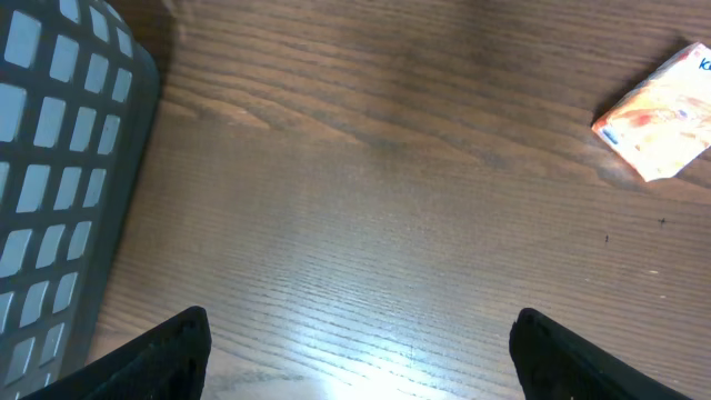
[request] how far away is the grey lattice basket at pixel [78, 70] from the camera in this shot
In cm, please. Return JSON.
[reply] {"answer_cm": 19.8}
[request] Give the two-axis move, ignoring depth, that centers the gripper on the grey lattice basket. In cm, please. Return JSON. Count left and down as positive.
[reply] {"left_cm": 15.5, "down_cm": -5.0}
